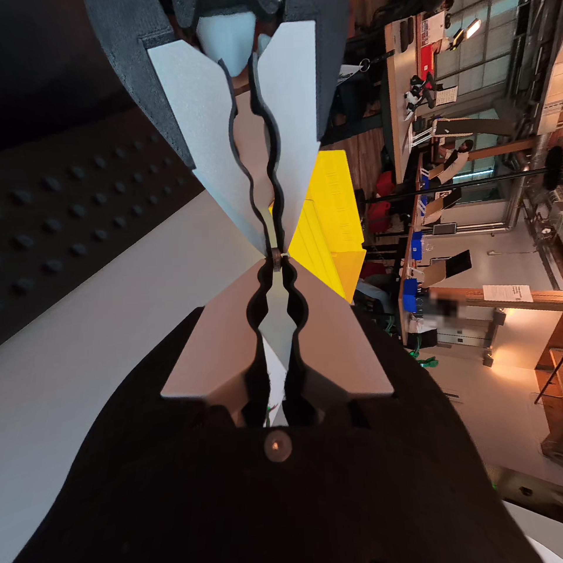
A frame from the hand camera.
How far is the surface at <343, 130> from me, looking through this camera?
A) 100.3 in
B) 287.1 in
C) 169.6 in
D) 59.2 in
D
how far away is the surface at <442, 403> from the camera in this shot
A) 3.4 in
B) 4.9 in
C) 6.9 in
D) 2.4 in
D
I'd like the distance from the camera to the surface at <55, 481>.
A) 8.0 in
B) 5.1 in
A
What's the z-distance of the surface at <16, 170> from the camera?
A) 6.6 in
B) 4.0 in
A
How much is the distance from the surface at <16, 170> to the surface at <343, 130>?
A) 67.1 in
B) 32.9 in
A
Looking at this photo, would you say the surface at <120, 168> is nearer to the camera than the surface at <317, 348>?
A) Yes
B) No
B
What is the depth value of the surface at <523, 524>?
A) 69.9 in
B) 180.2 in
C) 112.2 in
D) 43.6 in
C
